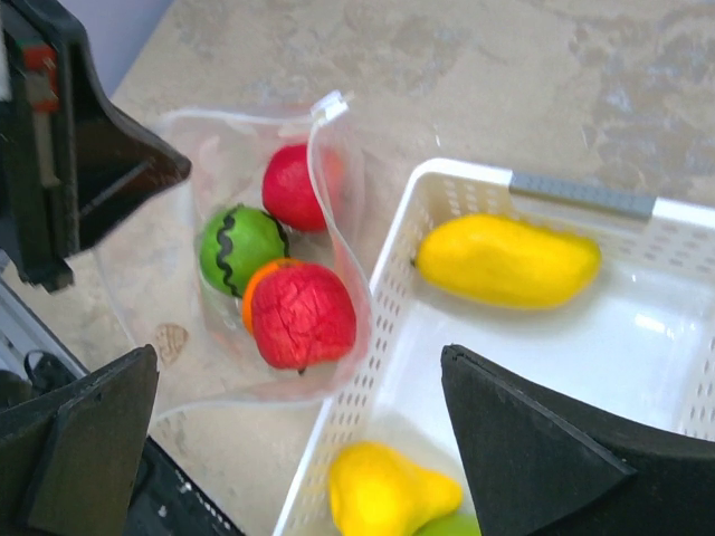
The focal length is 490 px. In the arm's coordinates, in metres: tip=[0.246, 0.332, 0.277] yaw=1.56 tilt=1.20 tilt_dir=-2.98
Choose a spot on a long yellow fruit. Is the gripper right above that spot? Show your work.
Long yellow fruit: at (504, 262)
Where the gripper would land: (440, 414)
Gap right in the image ≈ 0.060 m
Gap up in the image ≈ 0.094 m
Image right, in the arm's axes = (cos(yaw), sin(yaw)) = (cos(1.56), sin(1.56)) = (0.011, 1.000)
Image up, in the arm's axes = (-sin(yaw), cos(yaw)) = (-1.000, 0.011)
Move = gap right * image right + gap up * image up = 0.060 * (0.011, 1.000) + 0.094 * (-1.000, 0.011) = (-0.093, 0.061) m
Goal = tip + move = (0.246, 0.332) + (-0.093, 0.061) = (0.153, 0.393) m
Distance to move = sqrt((-0.093)^2 + 0.061^2) = 0.111 m
Lined up (within 0.02 m)? 0.111 >= 0.02, so no
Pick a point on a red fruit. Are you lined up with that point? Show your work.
Red fruit: at (304, 313)
Where the gripper would land: (440, 414)
Gap right in the image ≈ -0.051 m
Gap up in the image ≈ 0.050 m
Image right, in the arm's axes = (cos(yaw), sin(yaw)) = (cos(1.56), sin(1.56)) = (0.011, 1.000)
Image up, in the arm's axes = (-sin(yaw), cos(yaw)) = (-1.000, 0.011)
Move = gap right * image right + gap up * image up = -0.051 * (0.011, 1.000) + 0.050 * (-1.000, 0.011) = (-0.051, -0.050) m
Goal = tip + move = (0.246, 0.332) + (-0.051, -0.050) = (0.195, 0.282) m
Distance to move = sqrt((-0.051)^2 + (-0.050)^2) = 0.071 m
Lined up (within 0.02 m)? 0.071 >= 0.02, so no
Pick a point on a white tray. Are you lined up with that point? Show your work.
White tray: at (652, 348)
Where the gripper would land: (440, 414)
Gap right in the image ≈ 0.145 m
Gap up in the image ≈ 0.039 m
Image right, in the arm's axes = (cos(yaw), sin(yaw)) = (cos(1.56), sin(1.56)) = (0.011, 1.000)
Image up, in the arm's axes = (-sin(yaw), cos(yaw)) = (-1.000, 0.011)
Move = gap right * image right + gap up * image up = 0.145 * (0.011, 1.000) + 0.039 * (-1.000, 0.011) = (-0.037, 0.145) m
Goal = tip + move = (0.246, 0.332) + (-0.037, 0.145) = (0.209, 0.477) m
Distance to move = sqrt((-0.037)^2 + 0.145^2) = 0.150 m
Lined up (within 0.02 m)? 0.150 >= 0.02, so no
